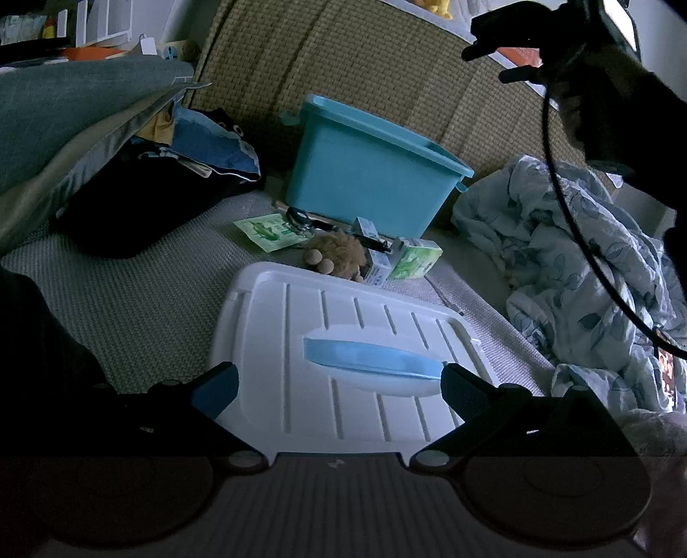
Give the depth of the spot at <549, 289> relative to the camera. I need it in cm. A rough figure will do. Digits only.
43

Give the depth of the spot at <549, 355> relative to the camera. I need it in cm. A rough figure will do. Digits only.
39

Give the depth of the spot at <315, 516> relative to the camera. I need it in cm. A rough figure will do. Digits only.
4

